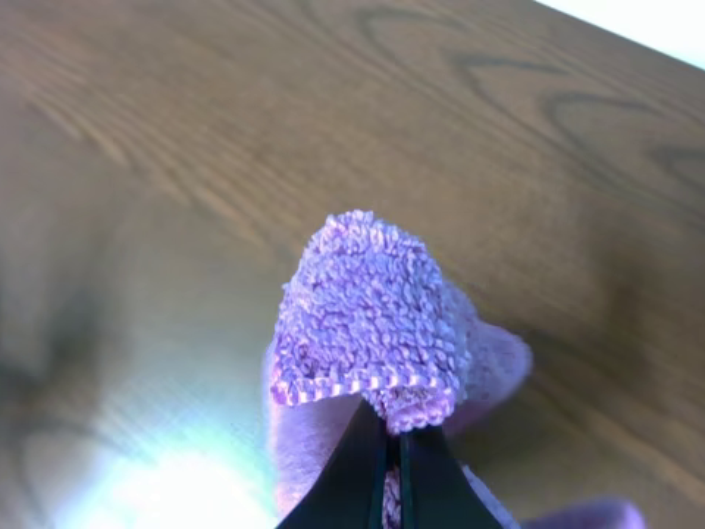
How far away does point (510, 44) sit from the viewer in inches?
17.34

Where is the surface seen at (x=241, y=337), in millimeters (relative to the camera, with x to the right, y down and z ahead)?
(-86, 57, 382)

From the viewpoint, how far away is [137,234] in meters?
0.42

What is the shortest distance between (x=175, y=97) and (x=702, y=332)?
0.50 meters

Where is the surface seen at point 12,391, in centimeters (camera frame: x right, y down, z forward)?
(-26.4, 9.9, 39.2)

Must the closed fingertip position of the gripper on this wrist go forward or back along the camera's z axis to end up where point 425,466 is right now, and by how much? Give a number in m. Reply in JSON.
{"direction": "back", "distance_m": 0.030}

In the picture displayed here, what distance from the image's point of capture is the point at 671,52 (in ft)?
1.39

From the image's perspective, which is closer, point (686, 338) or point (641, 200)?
point (686, 338)

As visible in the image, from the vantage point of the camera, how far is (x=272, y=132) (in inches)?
17.29

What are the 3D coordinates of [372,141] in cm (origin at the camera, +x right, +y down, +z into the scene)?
(1.9, -10.9, 42.4)

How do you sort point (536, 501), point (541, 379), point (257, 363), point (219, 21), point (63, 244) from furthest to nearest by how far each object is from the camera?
point (219, 21), point (63, 244), point (257, 363), point (541, 379), point (536, 501)

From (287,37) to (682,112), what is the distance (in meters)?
0.38

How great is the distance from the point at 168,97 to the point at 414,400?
18.34 inches

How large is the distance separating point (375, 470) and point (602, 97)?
1.472ft

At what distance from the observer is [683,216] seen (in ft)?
1.20

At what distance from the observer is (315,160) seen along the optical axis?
0.42 m

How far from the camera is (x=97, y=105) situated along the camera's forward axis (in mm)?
472

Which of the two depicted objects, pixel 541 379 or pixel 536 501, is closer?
pixel 536 501

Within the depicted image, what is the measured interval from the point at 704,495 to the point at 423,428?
0.35m

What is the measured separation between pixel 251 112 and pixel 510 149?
0.781 ft

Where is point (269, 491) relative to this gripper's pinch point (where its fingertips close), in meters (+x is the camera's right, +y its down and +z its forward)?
(-0.066, 0.127, 0.249)

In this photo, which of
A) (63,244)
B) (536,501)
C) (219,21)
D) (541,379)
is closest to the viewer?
(536,501)

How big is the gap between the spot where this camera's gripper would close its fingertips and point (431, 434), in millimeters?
21

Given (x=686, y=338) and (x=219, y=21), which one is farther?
(x=219, y=21)

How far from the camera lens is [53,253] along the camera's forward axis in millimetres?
427

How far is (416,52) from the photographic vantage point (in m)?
0.45

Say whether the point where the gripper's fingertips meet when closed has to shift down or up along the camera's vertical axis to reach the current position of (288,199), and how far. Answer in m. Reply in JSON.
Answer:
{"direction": "up", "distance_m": 0.091}
